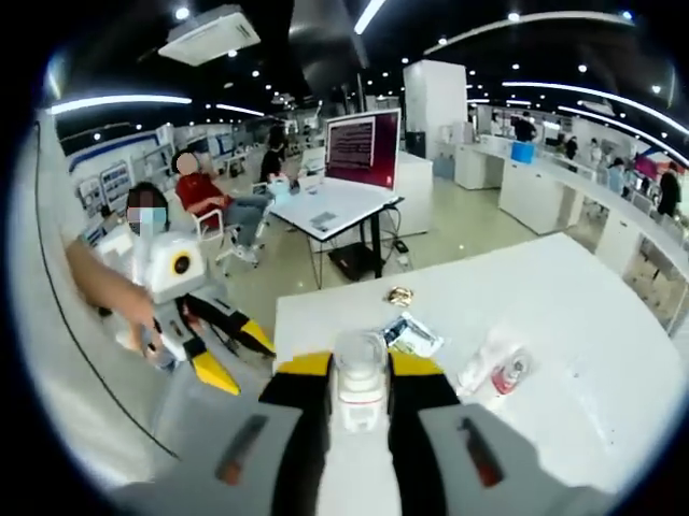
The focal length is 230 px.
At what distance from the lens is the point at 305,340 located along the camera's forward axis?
451 millimetres

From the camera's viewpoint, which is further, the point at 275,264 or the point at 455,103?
the point at 455,103

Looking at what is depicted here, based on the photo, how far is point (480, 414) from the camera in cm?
4.7

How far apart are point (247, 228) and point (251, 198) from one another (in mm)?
302

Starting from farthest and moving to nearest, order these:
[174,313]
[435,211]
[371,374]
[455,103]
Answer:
[455,103] → [435,211] → [174,313] → [371,374]

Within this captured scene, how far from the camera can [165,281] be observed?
0.545 ft

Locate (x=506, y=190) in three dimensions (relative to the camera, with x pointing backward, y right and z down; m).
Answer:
(-2.436, 1.954, -0.806)

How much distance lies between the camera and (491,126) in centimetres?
405.3

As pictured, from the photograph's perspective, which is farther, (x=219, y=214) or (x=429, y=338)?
(x=219, y=214)

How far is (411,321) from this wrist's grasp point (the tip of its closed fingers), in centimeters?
36.9

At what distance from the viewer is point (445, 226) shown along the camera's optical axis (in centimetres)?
238.3

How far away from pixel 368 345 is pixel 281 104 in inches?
232.65

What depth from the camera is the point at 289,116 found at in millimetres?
4583

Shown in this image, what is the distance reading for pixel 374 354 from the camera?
0.109m

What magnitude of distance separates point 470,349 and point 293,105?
5777 mm

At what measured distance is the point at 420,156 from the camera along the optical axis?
4.216 m

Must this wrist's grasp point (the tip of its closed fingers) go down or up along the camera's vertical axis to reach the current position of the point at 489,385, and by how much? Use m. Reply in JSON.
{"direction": "down", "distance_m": 0.123}

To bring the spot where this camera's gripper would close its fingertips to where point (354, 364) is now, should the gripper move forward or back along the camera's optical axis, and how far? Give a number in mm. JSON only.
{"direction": "back", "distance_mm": 24}

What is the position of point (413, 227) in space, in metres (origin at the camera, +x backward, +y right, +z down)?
(-2.204, 0.556, -0.244)

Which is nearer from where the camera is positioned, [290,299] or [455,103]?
[290,299]

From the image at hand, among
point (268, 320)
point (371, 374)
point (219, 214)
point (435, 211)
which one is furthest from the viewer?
point (435, 211)

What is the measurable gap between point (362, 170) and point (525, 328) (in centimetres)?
62.0

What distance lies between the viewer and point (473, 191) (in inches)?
129.76

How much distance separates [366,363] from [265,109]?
603.7 cm

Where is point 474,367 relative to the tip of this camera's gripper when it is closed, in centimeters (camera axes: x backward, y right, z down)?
(-12.3, 14.8, 10.4)

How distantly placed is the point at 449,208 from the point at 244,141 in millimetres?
5066

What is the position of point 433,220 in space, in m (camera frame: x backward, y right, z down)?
(-2.502, 0.868, -0.358)
